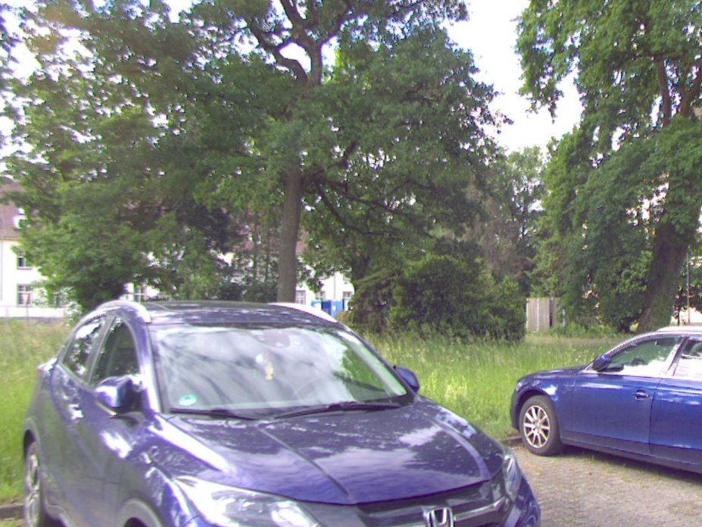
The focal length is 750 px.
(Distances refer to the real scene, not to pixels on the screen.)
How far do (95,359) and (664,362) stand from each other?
4710mm

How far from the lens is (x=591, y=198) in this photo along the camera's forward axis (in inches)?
897

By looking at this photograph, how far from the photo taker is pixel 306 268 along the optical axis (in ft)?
152

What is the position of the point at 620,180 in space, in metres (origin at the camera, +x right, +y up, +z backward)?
(8.15, 2.43, -21.88)

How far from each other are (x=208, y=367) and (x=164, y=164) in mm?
18246

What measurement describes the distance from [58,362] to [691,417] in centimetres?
493

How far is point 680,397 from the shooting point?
244 inches

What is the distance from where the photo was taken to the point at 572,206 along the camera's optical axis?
29628 mm

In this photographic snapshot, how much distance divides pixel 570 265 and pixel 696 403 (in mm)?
20015

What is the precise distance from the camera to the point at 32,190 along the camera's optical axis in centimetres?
4876

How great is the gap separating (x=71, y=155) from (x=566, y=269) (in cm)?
3174

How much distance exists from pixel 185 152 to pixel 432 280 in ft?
34.6

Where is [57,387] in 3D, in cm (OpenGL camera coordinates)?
(-179, -75, -507)

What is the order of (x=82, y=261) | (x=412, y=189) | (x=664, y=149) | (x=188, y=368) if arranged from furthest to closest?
(x=82, y=261)
(x=412, y=189)
(x=664, y=149)
(x=188, y=368)

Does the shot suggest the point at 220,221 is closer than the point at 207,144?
No

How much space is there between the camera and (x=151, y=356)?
398cm

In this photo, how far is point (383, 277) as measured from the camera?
32.9m

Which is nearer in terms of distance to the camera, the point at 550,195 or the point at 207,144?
the point at 207,144

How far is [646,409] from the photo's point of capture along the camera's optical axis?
6.53 m

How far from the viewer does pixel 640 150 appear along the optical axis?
21.4m

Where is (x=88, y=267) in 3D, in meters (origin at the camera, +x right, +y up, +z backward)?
(-13.78, -0.29, -43.88)

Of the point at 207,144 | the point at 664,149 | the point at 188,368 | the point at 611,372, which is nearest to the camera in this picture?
the point at 188,368

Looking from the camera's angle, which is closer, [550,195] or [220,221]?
[550,195]
